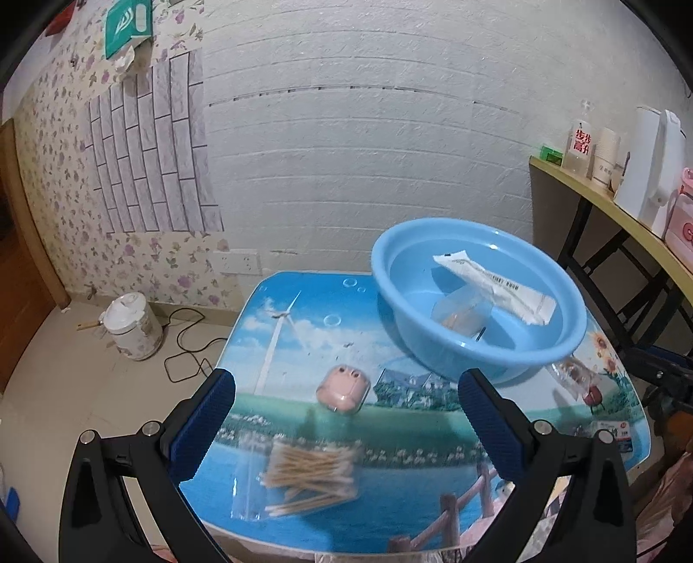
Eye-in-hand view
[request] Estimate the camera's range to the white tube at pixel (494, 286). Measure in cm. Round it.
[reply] Approximately 24 cm
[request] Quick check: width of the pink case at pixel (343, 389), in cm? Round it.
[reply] Approximately 4 cm
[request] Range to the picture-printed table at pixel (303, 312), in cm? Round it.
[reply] Approximately 34 cm
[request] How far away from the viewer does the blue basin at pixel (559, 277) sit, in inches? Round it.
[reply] Approximately 10 in
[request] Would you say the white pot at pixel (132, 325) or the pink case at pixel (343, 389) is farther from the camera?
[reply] The white pot
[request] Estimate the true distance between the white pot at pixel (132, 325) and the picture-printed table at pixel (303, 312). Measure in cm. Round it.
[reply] Approximately 87 cm
